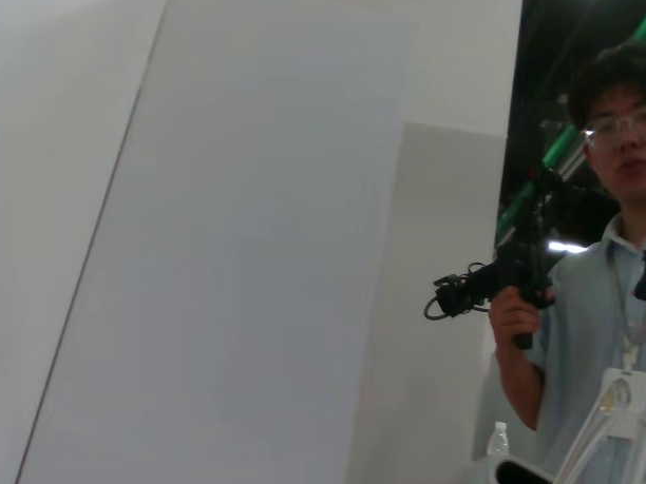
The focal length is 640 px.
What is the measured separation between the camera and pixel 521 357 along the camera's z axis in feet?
3.62

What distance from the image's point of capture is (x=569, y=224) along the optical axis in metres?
1.28

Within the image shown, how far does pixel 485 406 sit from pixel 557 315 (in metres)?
1.01

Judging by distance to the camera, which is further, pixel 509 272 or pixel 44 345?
pixel 509 272

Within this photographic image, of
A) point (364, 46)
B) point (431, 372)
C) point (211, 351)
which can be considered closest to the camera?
point (211, 351)

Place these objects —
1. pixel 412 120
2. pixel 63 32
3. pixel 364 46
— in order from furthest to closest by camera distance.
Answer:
pixel 412 120 > pixel 364 46 > pixel 63 32

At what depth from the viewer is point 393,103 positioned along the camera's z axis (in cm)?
97.5

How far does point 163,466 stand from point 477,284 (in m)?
0.60

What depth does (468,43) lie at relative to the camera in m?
2.26

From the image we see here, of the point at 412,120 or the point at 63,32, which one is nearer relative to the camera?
the point at 63,32

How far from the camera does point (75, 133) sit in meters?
0.76

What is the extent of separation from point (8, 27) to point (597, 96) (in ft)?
2.87

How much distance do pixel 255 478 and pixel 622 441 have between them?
52.8cm

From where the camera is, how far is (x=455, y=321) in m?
1.85

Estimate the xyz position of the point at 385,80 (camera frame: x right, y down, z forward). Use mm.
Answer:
(96, -247, 985)

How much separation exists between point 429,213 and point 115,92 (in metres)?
1.26

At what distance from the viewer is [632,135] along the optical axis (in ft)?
3.35

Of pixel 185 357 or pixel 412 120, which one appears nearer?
pixel 185 357

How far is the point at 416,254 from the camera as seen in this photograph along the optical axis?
6.218ft

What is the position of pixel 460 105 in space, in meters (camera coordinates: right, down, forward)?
(0.461, -0.457, 2.167)

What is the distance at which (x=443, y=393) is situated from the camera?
177.6 centimetres

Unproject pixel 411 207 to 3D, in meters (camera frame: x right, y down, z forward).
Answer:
(0.267, -0.106, 1.945)

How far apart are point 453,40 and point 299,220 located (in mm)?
1597
